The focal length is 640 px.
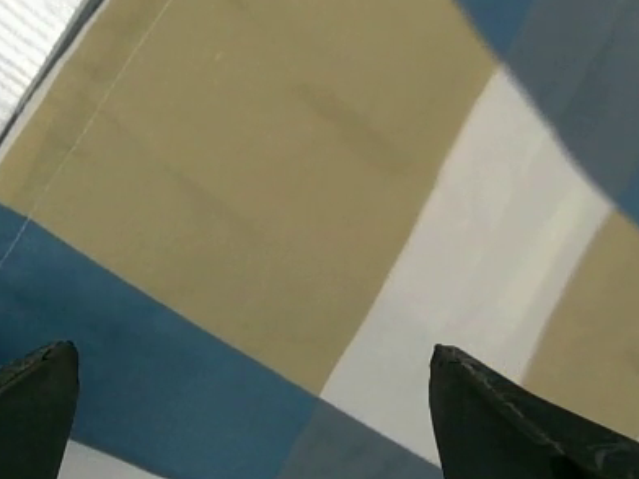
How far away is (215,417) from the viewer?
28.2 cm

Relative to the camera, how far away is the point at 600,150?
1.352 feet

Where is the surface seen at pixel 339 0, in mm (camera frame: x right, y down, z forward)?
(8, -103, 287)

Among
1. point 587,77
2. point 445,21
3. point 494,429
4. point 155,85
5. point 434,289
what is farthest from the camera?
point 587,77

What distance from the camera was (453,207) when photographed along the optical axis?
1.138 ft

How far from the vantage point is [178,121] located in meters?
0.25

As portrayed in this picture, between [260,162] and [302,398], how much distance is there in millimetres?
117

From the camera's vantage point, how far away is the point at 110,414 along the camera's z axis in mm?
253

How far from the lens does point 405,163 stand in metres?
0.32

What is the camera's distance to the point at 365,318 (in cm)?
32.4

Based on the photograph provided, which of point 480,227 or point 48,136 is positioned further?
point 480,227

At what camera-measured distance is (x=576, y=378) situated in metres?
0.44

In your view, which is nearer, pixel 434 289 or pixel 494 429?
pixel 494 429

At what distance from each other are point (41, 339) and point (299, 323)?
0.12 m

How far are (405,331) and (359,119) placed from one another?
0.11 m

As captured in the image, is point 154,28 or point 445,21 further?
point 445,21

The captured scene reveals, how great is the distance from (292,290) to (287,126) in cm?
7.4

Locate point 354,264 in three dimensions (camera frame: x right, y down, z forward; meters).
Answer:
(0.017, 0.013, 0.314)

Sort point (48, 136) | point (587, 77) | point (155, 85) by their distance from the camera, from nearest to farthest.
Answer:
point (48, 136) < point (155, 85) < point (587, 77)

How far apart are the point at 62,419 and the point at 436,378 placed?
0.276 feet

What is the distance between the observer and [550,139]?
38.3 centimetres

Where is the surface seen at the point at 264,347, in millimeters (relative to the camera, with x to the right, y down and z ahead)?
(-25, 50, 291)
